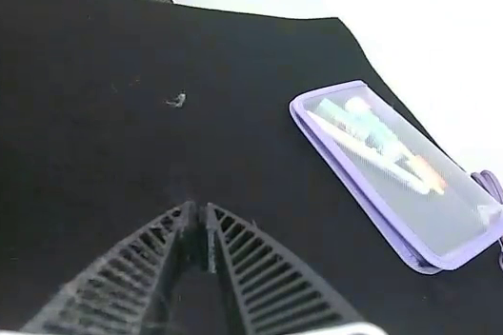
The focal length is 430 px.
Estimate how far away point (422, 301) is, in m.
0.320
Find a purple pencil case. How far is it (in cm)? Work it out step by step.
Location: (393, 170)
Opposite edges: (297, 97), (478, 253)
Size in the image = √((478 - 297)² + (253 - 97)²) = 239 px
True size ≈ 20.5 cm
Distance = focal length · true size / size in the image = 430 · 20.5 / 239 = 36.9 cm
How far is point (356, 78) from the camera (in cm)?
50.7
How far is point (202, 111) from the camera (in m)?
0.371
